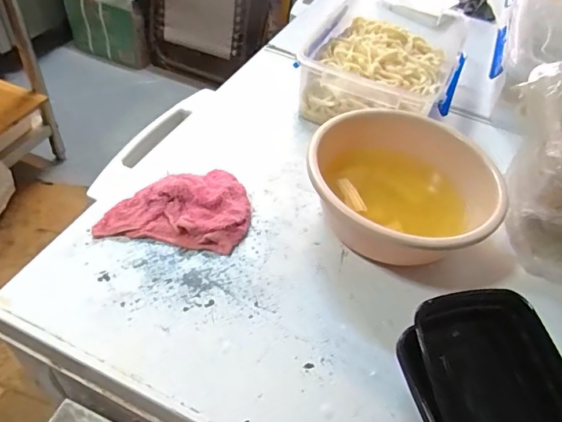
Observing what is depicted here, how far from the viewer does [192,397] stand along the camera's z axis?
44.6 centimetres

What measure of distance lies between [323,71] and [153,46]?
208.6 cm

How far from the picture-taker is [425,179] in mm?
628

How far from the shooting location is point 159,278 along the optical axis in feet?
1.760

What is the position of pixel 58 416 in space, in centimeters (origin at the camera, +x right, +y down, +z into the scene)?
(-24.4, 22.6, 49.5)

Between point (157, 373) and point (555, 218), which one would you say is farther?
point (555, 218)

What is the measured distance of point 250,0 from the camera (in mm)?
2263

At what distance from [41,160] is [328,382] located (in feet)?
6.198

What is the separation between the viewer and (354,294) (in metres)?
0.547

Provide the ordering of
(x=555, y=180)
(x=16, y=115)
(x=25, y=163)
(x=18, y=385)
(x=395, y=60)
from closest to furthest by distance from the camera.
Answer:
(x=555, y=180) → (x=395, y=60) → (x=18, y=385) → (x=16, y=115) → (x=25, y=163)

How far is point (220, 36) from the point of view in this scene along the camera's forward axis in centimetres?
229.4

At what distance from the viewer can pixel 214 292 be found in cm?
52.9

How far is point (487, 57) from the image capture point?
40.08 inches

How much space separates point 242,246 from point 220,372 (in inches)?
6.60

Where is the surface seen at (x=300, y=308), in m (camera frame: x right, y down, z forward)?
(0.023, 0.114, 0.526)

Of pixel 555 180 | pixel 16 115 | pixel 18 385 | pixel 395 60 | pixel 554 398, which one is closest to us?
pixel 554 398

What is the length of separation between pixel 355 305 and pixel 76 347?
0.311 metres

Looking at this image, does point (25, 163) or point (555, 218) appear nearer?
point (555, 218)

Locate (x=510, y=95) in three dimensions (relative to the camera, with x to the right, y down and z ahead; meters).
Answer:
(0.444, -0.223, 0.872)

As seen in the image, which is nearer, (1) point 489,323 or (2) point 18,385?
(1) point 489,323

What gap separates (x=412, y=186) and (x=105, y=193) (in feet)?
1.413

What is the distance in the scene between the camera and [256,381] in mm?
463

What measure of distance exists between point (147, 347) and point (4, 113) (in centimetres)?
149.2
